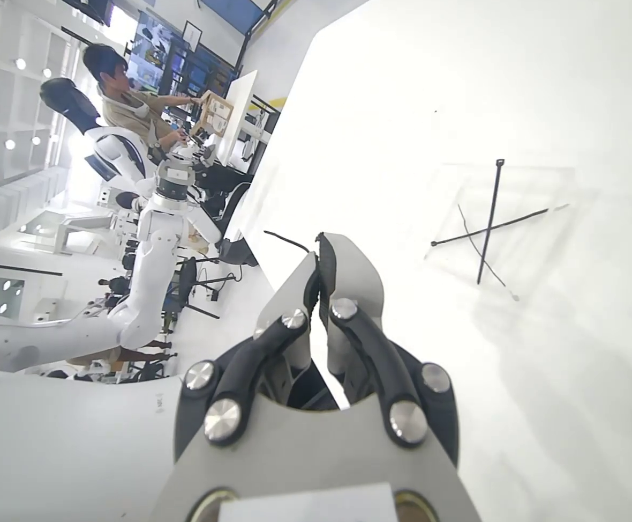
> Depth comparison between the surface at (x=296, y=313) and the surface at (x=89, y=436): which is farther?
the surface at (x=89, y=436)
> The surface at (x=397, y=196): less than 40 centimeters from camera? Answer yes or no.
yes
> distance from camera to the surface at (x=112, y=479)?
34.8 centimeters
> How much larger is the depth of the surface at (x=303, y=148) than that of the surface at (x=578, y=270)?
38.5 centimeters
